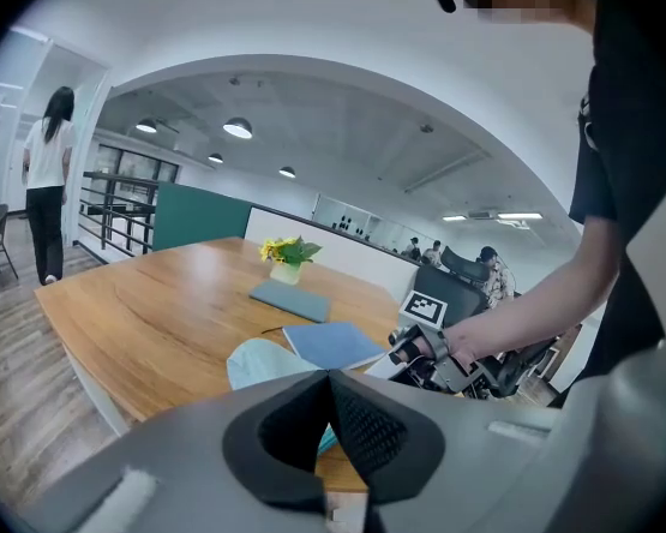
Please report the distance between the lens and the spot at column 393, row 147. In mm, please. approx. 3517 millimetres
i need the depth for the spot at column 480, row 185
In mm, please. approx. 3340 millimetres
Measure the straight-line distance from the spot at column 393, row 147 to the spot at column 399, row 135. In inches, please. approx. 17.9 inches
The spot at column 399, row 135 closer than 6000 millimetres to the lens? yes
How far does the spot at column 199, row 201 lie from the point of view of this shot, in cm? approx. 94.7 centimetres
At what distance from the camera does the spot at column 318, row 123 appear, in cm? approx. 341.7 centimetres
